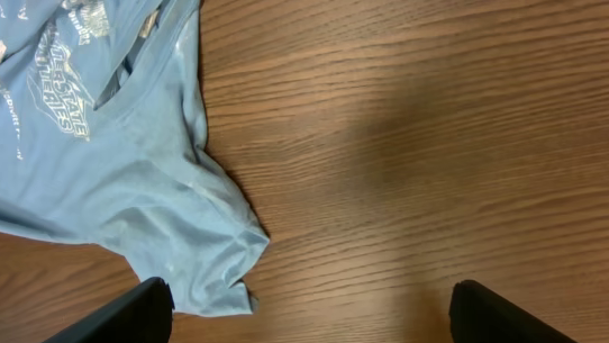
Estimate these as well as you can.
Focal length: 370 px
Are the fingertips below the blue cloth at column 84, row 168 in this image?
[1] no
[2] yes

[2]

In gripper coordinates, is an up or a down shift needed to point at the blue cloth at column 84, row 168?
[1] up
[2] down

[2]

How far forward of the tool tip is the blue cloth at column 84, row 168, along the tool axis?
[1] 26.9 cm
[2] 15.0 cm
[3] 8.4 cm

[1]

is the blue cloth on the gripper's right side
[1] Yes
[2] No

[2]

